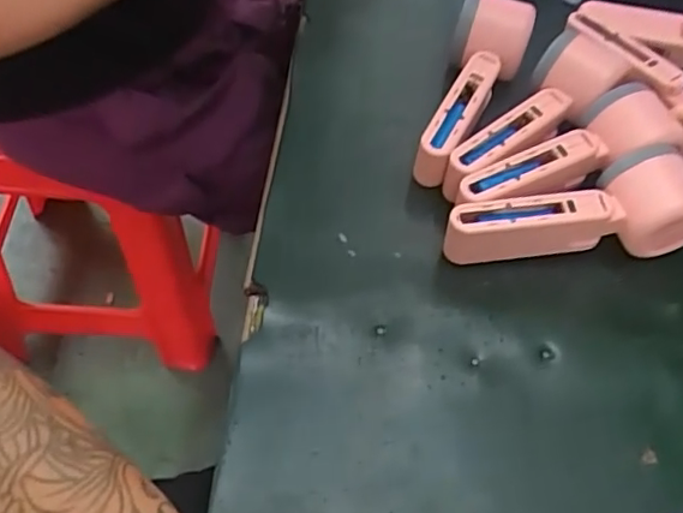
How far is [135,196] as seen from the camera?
0.823m

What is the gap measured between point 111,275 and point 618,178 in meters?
0.997

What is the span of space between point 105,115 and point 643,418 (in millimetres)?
565

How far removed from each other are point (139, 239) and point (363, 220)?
58.0 cm

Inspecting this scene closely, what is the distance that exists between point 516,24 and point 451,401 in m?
0.272

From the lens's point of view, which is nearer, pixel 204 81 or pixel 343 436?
pixel 343 436

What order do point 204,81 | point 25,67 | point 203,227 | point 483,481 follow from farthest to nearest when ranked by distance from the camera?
point 203,227, point 204,81, point 25,67, point 483,481

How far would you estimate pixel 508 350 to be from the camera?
0.436 m

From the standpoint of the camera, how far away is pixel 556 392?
0.428 metres

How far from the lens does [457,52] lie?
0.538m

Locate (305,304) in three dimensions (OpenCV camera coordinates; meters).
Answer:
(-0.023, 0.030, 0.449)

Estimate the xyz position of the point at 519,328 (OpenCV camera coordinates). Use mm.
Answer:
(111, 45, 443)

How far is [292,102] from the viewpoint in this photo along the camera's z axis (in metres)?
0.540

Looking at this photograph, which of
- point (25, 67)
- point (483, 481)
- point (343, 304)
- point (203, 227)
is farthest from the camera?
point (203, 227)

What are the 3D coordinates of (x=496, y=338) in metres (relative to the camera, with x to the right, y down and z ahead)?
(0.096, 0.051, 0.438)

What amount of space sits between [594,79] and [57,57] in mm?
465

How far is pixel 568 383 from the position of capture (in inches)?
16.96

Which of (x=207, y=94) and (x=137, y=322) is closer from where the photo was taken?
(x=207, y=94)

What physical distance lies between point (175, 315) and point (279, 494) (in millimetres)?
755

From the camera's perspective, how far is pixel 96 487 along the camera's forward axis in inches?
11.96

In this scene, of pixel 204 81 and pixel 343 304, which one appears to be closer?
pixel 343 304

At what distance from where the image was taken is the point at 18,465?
0.300 meters

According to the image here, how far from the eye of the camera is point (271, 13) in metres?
0.801
